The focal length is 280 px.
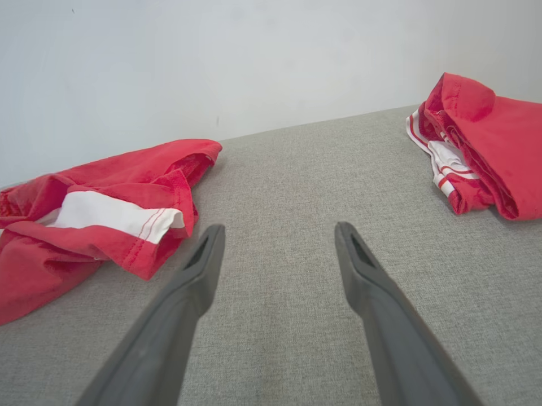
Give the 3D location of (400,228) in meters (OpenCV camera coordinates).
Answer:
(0.101, 0.019, 0.207)

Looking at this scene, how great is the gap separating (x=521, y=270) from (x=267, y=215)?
0.191m

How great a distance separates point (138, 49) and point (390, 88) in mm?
491

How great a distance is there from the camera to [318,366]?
0.149 metres

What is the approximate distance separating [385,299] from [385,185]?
0.199m

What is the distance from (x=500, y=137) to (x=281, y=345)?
9.70 inches

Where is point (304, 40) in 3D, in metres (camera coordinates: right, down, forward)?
(0.062, -0.300, 0.521)

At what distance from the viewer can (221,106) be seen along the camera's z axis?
588 millimetres

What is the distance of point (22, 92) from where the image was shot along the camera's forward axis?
58.1 cm

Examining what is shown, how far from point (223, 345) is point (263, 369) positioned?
0.031 m

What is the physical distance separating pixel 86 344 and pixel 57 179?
0.155 m

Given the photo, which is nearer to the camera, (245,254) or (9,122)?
(245,254)

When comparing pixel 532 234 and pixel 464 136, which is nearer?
pixel 532 234

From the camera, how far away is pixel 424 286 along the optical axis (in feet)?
0.549

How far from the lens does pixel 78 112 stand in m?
0.599

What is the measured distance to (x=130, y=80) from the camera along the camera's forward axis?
1.857 ft

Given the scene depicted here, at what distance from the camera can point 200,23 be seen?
51.5 centimetres

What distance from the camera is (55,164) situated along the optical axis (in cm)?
66.0

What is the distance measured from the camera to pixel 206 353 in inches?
6.65

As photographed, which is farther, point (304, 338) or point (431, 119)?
point (431, 119)

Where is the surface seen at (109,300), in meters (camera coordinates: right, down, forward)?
(-0.126, 0.076, 0.216)

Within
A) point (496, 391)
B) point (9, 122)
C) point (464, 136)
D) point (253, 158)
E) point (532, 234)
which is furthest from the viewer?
point (9, 122)

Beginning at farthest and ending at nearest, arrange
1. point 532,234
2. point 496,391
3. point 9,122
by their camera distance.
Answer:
point 9,122 → point 532,234 → point 496,391
